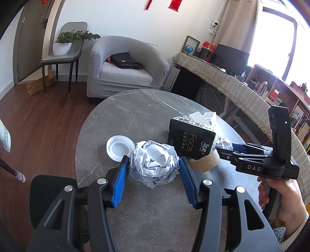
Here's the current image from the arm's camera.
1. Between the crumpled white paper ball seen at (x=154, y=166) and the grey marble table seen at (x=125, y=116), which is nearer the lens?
The crumpled white paper ball.
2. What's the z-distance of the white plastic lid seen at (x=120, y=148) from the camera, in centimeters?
16.1 centimeters.
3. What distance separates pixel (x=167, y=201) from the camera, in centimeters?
12.9 centimeters.
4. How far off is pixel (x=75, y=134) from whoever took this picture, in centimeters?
72.9 centimeters.
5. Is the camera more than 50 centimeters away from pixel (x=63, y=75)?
Yep.
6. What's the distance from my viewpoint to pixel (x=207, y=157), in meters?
0.157 meters.
